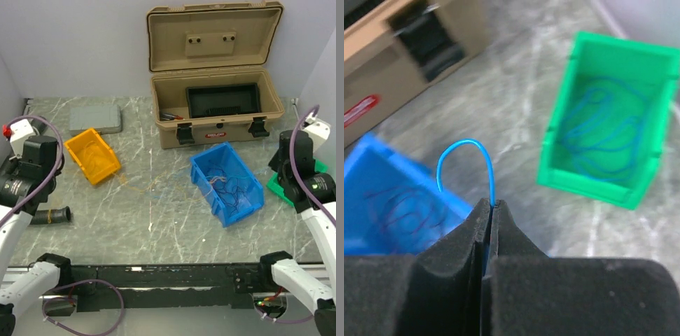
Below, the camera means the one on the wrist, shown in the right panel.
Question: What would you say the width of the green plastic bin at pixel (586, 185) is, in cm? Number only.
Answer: 12.0

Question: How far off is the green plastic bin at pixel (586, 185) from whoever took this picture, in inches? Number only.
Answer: 13.8

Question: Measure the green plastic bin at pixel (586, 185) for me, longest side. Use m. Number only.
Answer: 0.183

